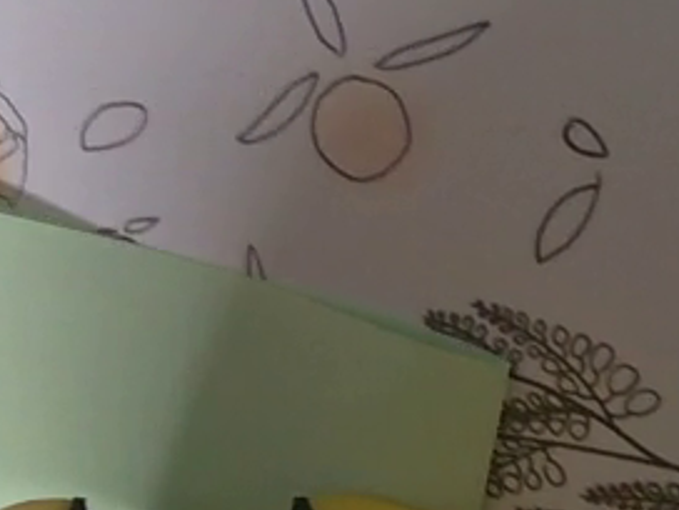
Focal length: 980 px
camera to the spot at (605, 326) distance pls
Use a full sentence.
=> The spot at (605, 326) appears at a camera distance of 0.084 metres.
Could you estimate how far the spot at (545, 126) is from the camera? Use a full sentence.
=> The spot at (545, 126) sits 0.082 metres from the camera.
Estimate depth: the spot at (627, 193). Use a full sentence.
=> Looking through the camera, the spot at (627, 193) is about 0.081 metres away.
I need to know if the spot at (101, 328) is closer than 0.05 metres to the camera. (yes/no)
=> No
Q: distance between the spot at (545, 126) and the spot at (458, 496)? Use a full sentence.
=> The Euclidean distance from the spot at (545, 126) to the spot at (458, 496) measures 0.033 metres.
